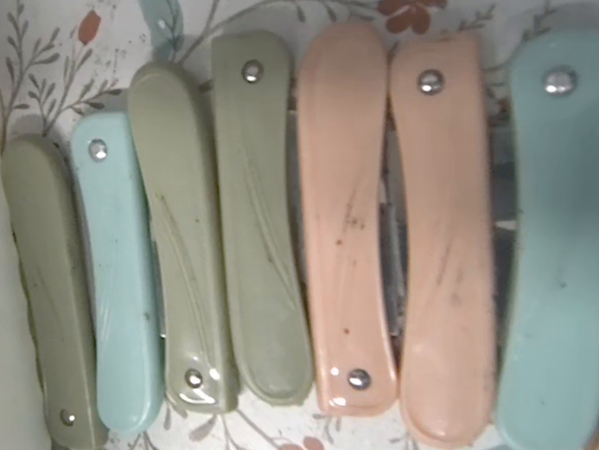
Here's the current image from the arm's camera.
Operator: Check whether the distance from the camera to the surface at (295, 271) is below 23 centimetres.
Robot: Yes
Operator: From this vantage point, how far off is the surface at (321, 57), in cm? Leave out the unit.
Robot: 15.6
Operator: How far back from the lens is the surface at (62, 50), in cm? Leave out the unit.
Robot: 17.3
